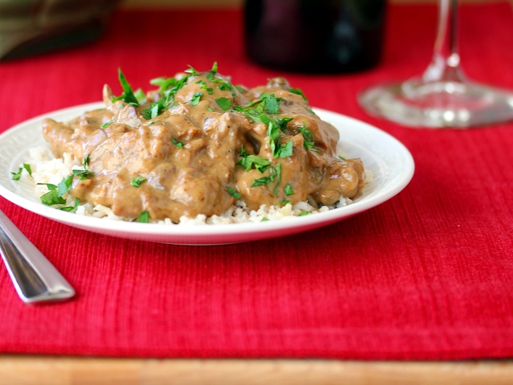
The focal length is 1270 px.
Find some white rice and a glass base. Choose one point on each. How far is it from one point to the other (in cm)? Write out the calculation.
White rice: at (99, 211), depth ≈ 46.1 cm
Glass base: at (444, 104), depth ≈ 65.1 cm
Difference in the image plane ≈ 16.9 cm
Depth difference = 65.1 - 46.1 = 19.0 cm
Distance = √(difference in the image plane² + depth difference²) = √(16.9² + 19.0²) = 25.4 cm
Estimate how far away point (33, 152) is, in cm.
51.4
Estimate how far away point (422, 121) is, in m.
0.624
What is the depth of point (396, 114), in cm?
63.7
